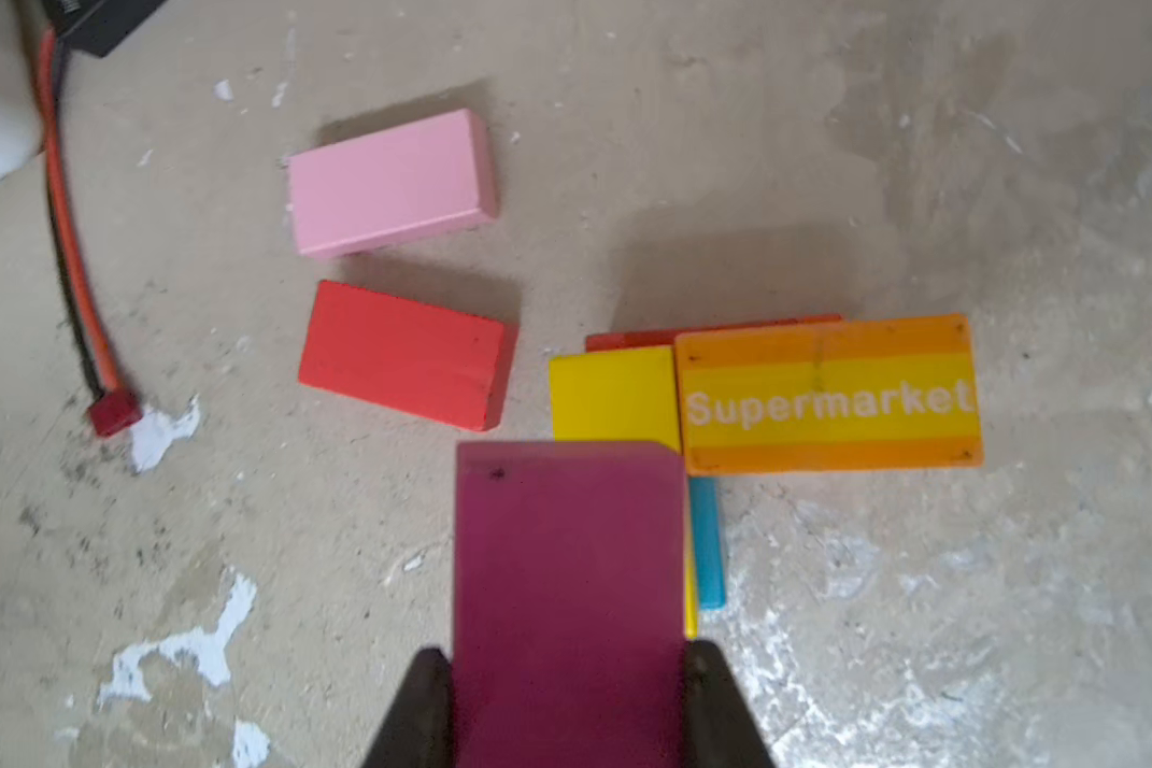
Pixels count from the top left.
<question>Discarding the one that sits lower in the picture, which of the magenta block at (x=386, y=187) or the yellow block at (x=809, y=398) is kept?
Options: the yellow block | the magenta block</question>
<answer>the magenta block</answer>
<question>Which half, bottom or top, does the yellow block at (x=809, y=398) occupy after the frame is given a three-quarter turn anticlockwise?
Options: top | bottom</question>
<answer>bottom</answer>
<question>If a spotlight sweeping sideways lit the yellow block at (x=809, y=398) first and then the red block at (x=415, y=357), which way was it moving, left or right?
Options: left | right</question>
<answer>left</answer>
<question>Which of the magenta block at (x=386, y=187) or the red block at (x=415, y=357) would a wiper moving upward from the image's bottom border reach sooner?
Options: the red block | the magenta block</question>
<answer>the red block</answer>
